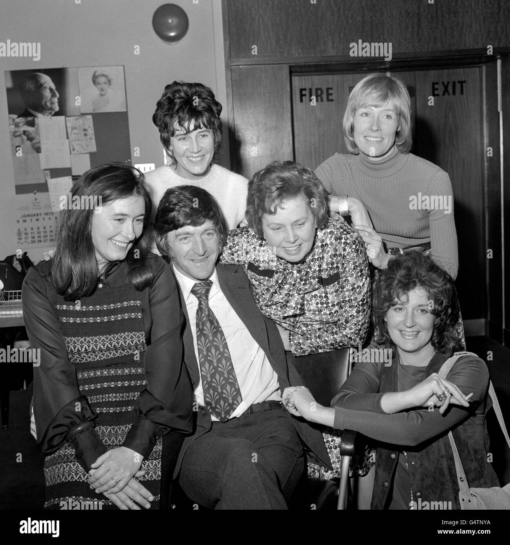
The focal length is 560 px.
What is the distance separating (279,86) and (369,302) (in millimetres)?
3009

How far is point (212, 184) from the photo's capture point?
2.42 meters

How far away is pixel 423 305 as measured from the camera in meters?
1.90

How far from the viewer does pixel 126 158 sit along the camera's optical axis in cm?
464

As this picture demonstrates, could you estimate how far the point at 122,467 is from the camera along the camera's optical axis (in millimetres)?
1707

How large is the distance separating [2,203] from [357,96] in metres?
3.44

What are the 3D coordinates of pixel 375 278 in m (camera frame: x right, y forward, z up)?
(0.44, 2.03, -0.02)

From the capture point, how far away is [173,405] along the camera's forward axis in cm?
181

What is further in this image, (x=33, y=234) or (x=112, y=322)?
(x=33, y=234)

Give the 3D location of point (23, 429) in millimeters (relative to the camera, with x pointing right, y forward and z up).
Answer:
(-1563, 3752, -1058)

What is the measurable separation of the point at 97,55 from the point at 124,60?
218 mm

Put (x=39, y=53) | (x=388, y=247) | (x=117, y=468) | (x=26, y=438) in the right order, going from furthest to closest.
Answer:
1. (x=39, y=53)
2. (x=26, y=438)
3. (x=388, y=247)
4. (x=117, y=468)

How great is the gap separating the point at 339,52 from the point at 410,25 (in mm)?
608

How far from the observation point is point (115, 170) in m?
1.87

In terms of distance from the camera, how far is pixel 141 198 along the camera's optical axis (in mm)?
1898

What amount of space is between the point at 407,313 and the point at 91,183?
3.74 ft

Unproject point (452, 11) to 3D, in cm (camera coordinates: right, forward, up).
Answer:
(160, 448, 210)

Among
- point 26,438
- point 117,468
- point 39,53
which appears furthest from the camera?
point 39,53

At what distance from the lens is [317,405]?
1798mm

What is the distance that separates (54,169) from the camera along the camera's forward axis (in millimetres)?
4648

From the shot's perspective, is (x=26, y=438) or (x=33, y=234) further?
(x=33, y=234)

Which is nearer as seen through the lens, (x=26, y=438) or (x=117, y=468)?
(x=117, y=468)

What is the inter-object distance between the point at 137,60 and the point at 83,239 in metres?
3.14
